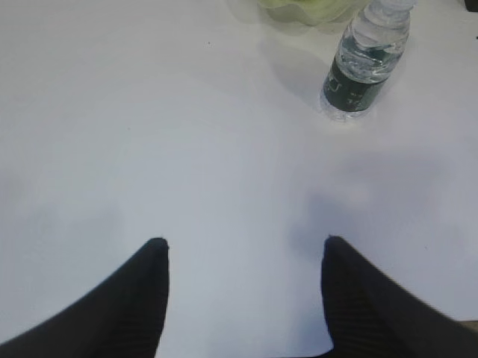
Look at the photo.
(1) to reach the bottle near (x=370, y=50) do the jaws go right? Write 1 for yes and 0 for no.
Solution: 1
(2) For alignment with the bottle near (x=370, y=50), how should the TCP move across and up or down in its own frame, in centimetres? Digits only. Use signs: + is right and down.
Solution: [11.1, -5.2]
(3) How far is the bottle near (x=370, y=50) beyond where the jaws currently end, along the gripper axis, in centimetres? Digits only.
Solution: 23.9
